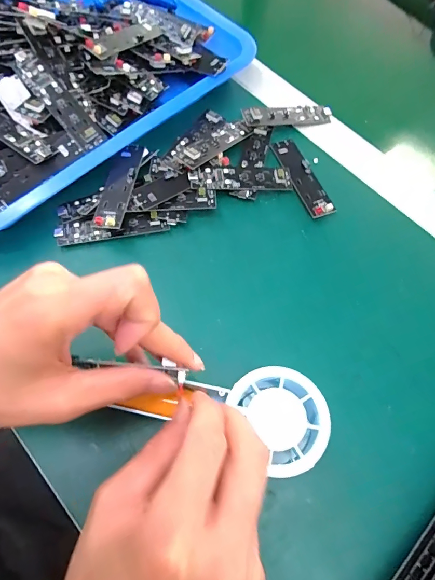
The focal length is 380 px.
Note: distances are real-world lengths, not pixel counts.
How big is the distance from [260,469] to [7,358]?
118 millimetres

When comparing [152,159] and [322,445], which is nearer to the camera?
[322,445]

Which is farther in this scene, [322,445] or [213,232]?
[213,232]

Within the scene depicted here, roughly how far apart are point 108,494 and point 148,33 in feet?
1.305

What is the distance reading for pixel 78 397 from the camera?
0.183 metres

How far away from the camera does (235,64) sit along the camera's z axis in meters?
0.362

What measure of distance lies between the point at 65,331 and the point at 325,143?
1.038 feet

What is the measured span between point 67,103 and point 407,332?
0.335m

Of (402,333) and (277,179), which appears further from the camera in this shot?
(277,179)

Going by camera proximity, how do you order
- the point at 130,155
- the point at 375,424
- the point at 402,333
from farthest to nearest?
the point at 130,155 > the point at 402,333 > the point at 375,424

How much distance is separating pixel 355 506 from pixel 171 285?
20.7 centimetres

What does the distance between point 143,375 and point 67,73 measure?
0.903 ft

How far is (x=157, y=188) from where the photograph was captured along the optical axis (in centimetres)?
31.5

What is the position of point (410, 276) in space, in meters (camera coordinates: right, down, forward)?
(0.164, -0.012, 0.318)

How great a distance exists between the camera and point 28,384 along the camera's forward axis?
0.549ft

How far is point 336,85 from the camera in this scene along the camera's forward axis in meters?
0.847

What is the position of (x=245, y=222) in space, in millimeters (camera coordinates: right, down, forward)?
(25, -59, 327)

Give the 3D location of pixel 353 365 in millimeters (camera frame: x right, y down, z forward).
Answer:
(104, 58, 288)

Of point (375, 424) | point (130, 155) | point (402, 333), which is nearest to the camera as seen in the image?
point (375, 424)

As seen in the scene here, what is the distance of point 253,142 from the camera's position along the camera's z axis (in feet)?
1.163

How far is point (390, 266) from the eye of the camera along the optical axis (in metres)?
0.318

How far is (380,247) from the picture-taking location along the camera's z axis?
32.2 centimetres

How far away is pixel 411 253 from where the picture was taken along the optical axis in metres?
0.323
